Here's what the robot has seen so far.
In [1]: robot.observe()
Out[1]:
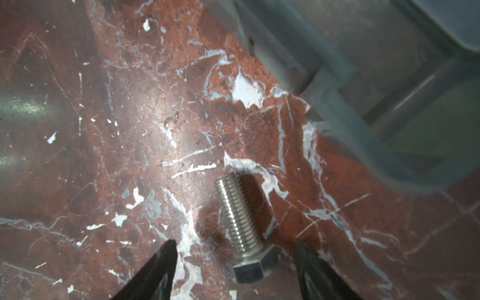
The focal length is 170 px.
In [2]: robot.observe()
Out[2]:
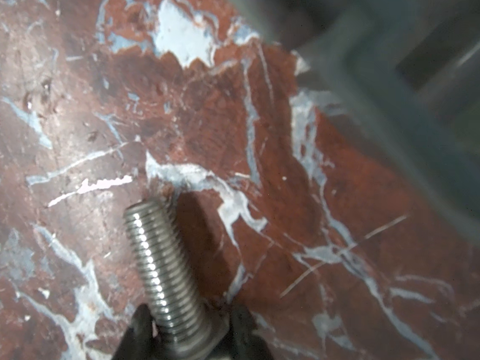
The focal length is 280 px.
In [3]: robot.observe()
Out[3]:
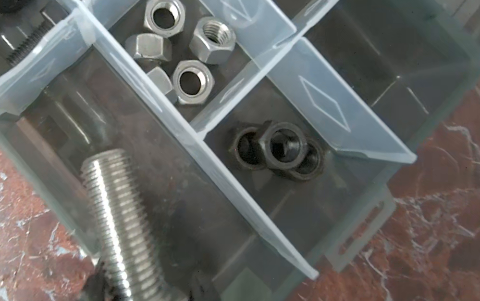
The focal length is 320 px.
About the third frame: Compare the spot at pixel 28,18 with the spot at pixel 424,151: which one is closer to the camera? the spot at pixel 28,18
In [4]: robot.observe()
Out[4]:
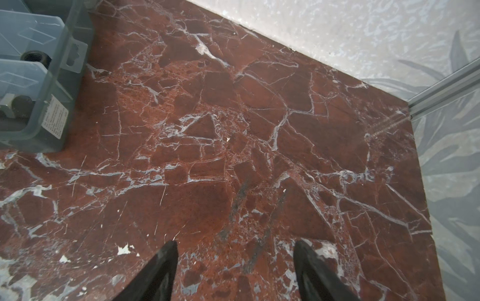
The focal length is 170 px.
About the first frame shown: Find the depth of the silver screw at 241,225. around 8.8cm
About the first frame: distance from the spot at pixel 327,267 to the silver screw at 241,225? around 4.0cm
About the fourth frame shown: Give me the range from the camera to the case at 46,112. around 16.4cm
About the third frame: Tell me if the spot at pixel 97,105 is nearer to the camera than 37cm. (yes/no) yes
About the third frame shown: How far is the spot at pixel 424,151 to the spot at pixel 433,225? around 4.2cm
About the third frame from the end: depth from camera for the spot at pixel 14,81 around 8.0cm
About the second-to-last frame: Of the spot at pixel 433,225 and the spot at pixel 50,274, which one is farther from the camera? the spot at pixel 433,225
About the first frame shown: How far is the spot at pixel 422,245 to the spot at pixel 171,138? around 14.7cm
